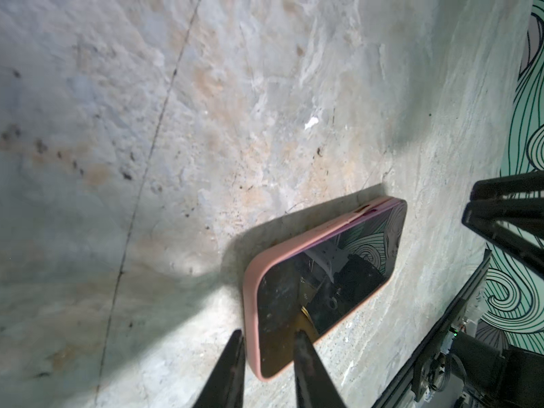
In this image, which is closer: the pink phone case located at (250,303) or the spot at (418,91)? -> the pink phone case located at (250,303)
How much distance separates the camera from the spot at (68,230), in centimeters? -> about 7.2 centimeters
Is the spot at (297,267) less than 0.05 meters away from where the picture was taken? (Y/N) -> N
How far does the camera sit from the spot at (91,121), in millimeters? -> about 71 millimeters
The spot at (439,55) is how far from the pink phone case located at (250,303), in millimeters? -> about 258 millimeters
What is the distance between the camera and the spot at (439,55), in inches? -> about 8.4 inches
